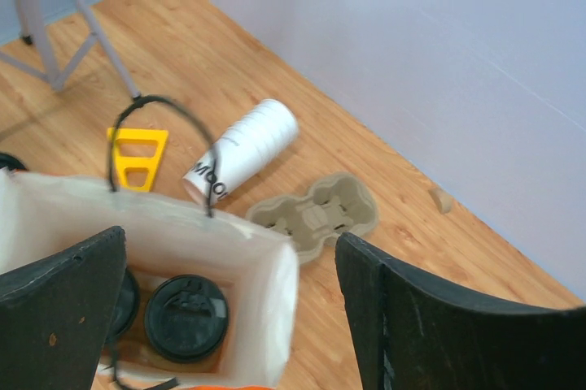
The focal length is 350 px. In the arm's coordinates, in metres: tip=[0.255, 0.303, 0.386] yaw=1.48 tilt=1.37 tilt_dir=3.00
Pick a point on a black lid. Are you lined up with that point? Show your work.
Black lid: pixel (185, 316)
Where the gripper would land if lowered straight down: (184, 317)
Offset right in the picture ≈ 0.002 m
Offset up in the picture ≈ 0.001 m
Picture right, in the arm's axes = (cos(yaw), sin(yaw)) = (cos(1.48), sin(1.48)) = (0.091, 0.996)
Picture up, in the arm's axes = (-sin(yaw), cos(yaw)) = (-0.996, 0.091)
Move = offset right × picture right + offset up × picture up = 0.002 × (0.091, 0.996) + 0.001 × (-0.996, 0.091) = (-0.001, 0.002) m
Goal = tip + move = (0.255, 0.303) + (-0.001, 0.002) = (0.254, 0.305) m
Length of the move = √((-0.001)² + 0.002²) = 0.002 m
Lined up (within 0.02 m)? 0.002 < 0.02, so yes
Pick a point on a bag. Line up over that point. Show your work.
Bag: pixel (37, 211)
Where the gripper would land if lowered straight down: (184, 317)
Offset right in the picture ≈ -0.129 m
Offset up in the picture ≈ 0.063 m
Picture right, in the arm's axes = (cos(yaw), sin(yaw)) = (cos(1.48), sin(1.48)) = (0.091, 0.996)
Picture up, in the arm's axes = (-sin(yaw), cos(yaw)) = (-0.996, 0.091)
Move = offset right × picture right + offset up × picture up = -0.129 × (0.091, 0.996) + 0.063 × (-0.996, 0.091) = (-0.074, -0.123) m
Goal = tip + move = (0.255, 0.303) + (-0.074, -0.123) = (0.181, 0.180) m
Length of the move = √((-0.074)² + (-0.123)²) = 0.144 m
Already lined up (within 0.02 m)? 0.144 ≥ 0.02, so no
